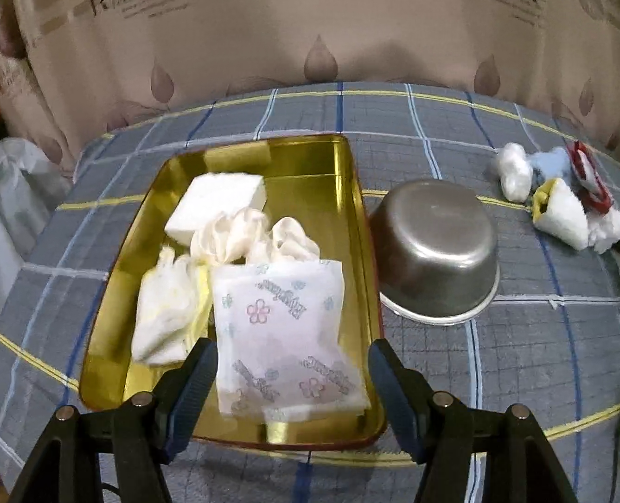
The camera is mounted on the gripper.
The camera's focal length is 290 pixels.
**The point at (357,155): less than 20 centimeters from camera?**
no

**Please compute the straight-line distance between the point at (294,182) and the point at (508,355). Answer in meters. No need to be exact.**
I get 0.24 meters.

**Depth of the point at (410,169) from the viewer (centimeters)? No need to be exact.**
Somewhere near 27 centimeters.

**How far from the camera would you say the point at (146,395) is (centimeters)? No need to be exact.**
About 7 centimeters from the camera.

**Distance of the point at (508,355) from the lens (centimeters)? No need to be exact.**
The point at (508,355) sits about 15 centimeters away.

